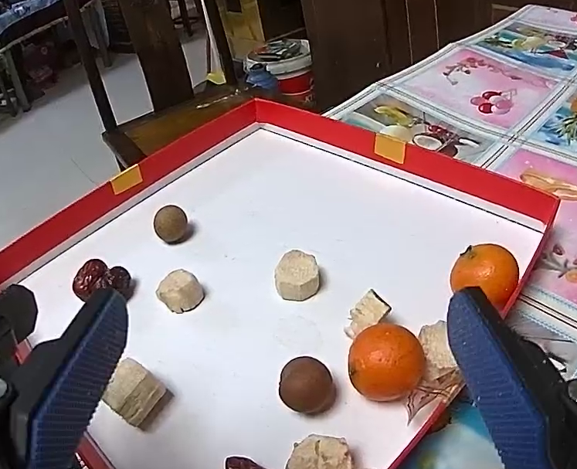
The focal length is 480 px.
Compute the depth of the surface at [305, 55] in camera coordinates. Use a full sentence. From where the picture was taken, the surface at [305, 55] is about 185.5 cm away.
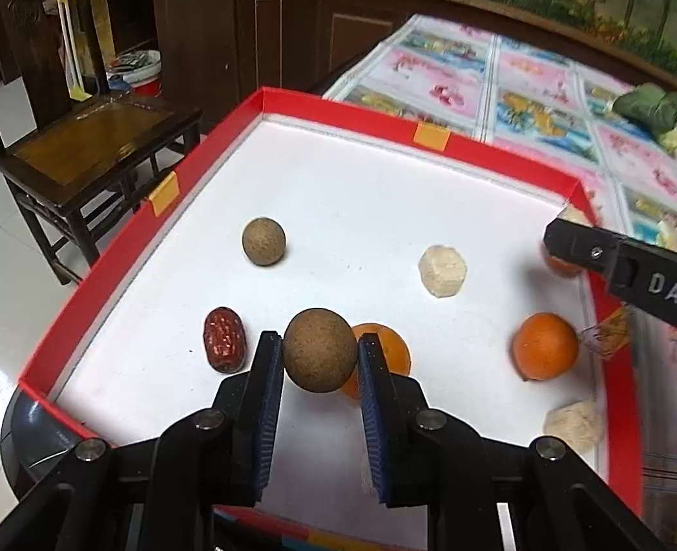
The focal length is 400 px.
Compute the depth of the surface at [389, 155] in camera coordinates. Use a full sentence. From where the picture was taken, the surface at [389, 155] is about 28.4 cm away.
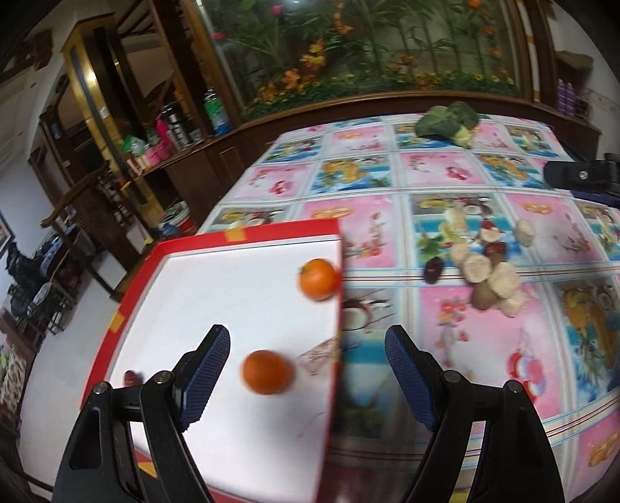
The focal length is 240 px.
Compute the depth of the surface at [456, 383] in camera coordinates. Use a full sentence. From where the picture was taken, the surface at [456, 383] is about 6.2 cm away.
